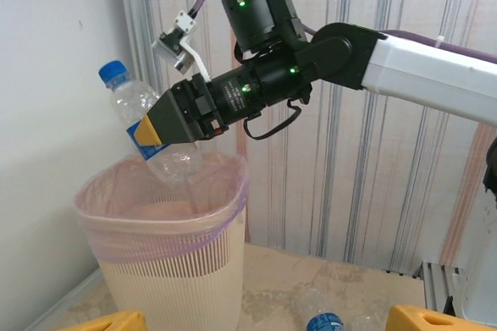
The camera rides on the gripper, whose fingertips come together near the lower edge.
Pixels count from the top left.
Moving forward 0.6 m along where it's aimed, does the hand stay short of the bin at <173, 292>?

No.

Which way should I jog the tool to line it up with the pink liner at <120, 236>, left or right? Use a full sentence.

In this image, the pink liner at <120, 236> sits on the gripper's left.

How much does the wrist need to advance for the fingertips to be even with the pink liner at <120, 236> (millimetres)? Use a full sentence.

The approach-axis offset between the TCP and the pink liner at <120, 236> is 301 mm.

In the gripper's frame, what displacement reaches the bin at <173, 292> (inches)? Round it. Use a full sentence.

The hand-frame displacement from the fingertips to the bin at <173, 292> is 5 in to the left, 11 in down and 12 in forward.

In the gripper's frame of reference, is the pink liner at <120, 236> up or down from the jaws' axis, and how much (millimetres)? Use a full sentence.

For the arm to point straight at the pink liner at <120, 236>, its up/down shift in the tool frame is 162 mm down.

